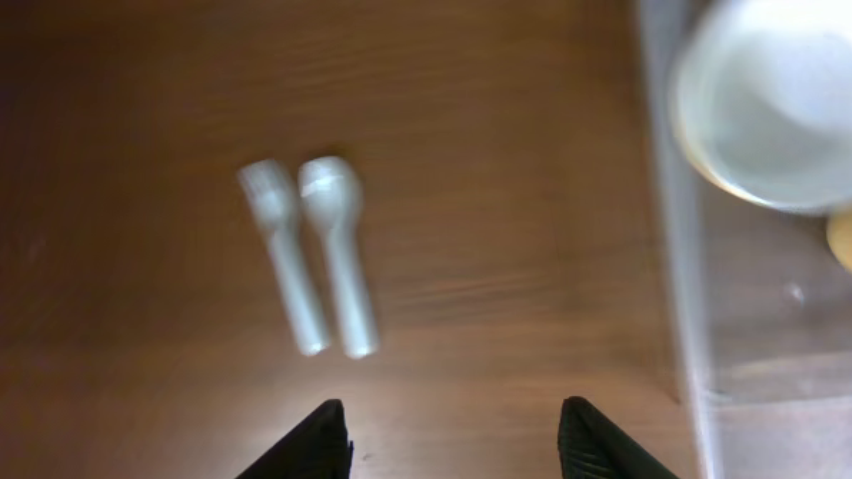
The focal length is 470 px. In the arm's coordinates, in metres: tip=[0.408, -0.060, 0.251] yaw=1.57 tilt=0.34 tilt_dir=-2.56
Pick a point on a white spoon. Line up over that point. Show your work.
White spoon: at (332, 192)
Where the gripper would land: (525, 247)
Gap right in the picture ≈ -0.148 m
Gap up in the picture ≈ 0.038 m
Picture right, in the arm's axes = (cos(yaw), sin(yaw)) = (cos(1.57), sin(1.57)) = (0.001, 1.000)
Picture up, in the arm's axes = (-sin(yaw), cos(yaw)) = (-1.000, 0.001)
Move = gap right × picture right + gap up × picture up = -0.148 × (0.001, 1.000) + 0.038 × (-1.000, 0.001) = (-0.038, -0.148) m
Goal = tip + move = (0.408, -0.060) + (-0.038, -0.148) = (0.370, -0.208) m
Length of the move = √((-0.038)² + (-0.148)²) = 0.153 m
Lined up before moving (within 0.02 m)? 0.153 ≥ 0.02, so no
